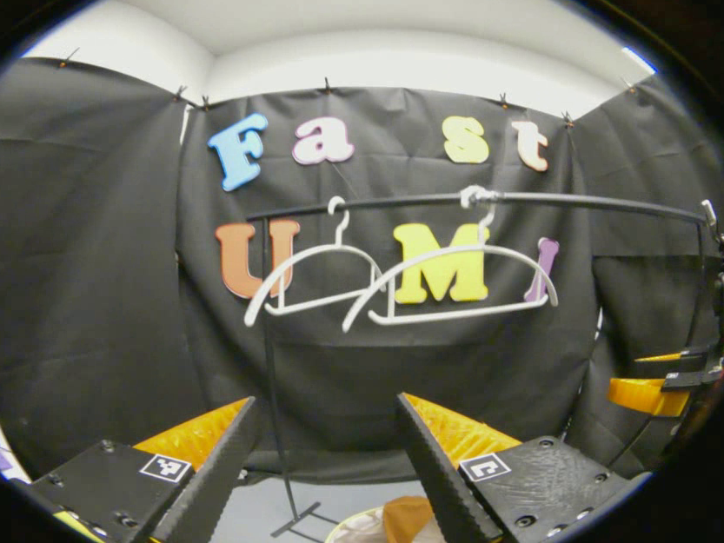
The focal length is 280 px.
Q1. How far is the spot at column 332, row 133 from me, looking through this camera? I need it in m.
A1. 0.84

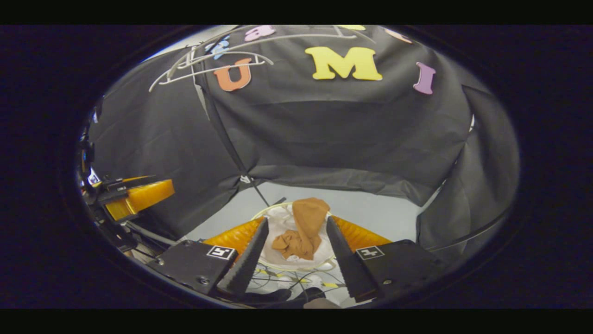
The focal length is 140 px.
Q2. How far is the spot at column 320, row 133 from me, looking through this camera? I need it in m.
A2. 0.84

